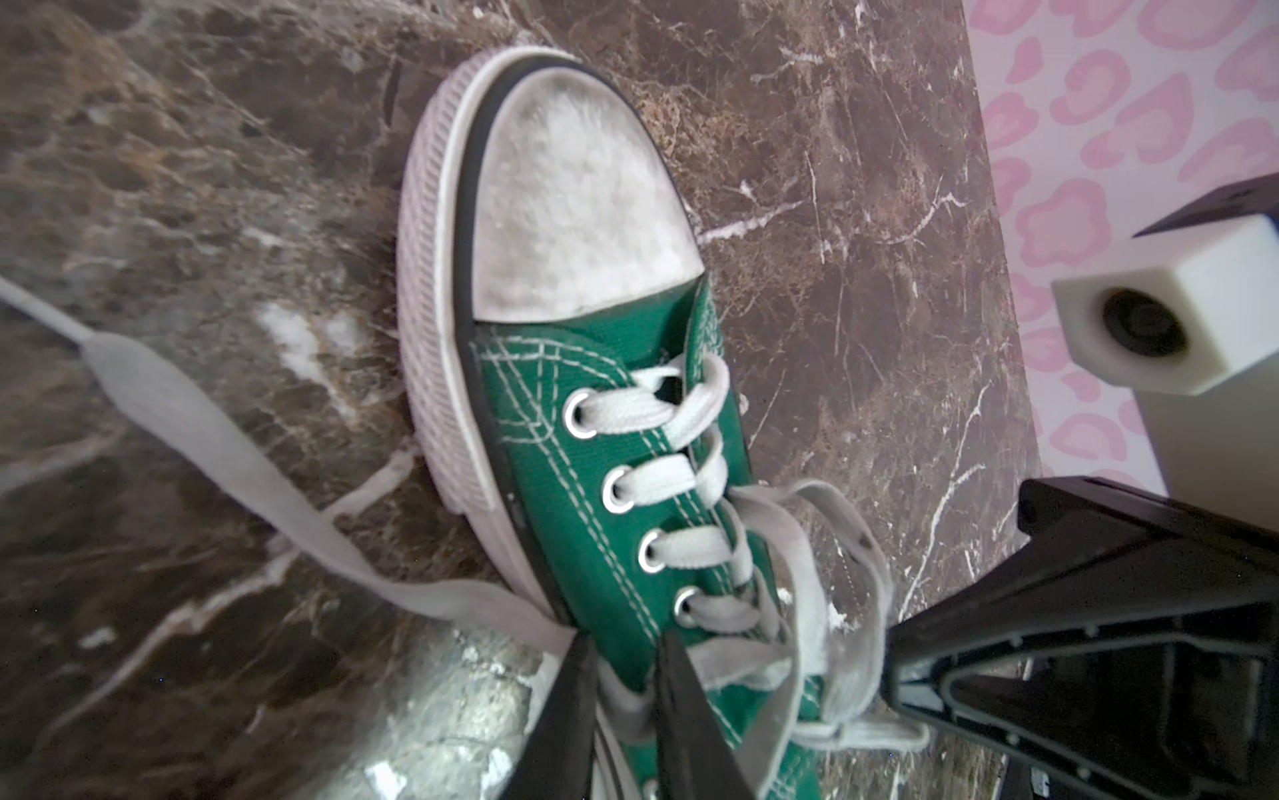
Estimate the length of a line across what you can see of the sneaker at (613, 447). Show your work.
Physical size ≈ 6.8 cm
Endpoints: (472, 527), (730, 383)
Size in the image = sqrt((730 - 472)^2 + (527 - 383)^2) = 295 px
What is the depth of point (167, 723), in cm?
7.9
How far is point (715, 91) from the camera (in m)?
0.19
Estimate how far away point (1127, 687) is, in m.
0.12
